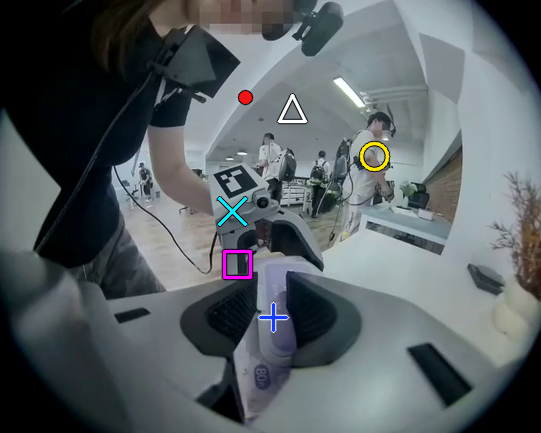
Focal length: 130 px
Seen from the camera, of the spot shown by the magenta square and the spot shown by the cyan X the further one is the spot shown by the cyan X.
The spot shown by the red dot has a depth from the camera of 150.9 cm.
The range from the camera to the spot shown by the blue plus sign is 9.5 cm.
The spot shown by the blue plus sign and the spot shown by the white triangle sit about 437.4 cm from each other.
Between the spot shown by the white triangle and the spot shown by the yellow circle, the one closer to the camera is the spot shown by the yellow circle.
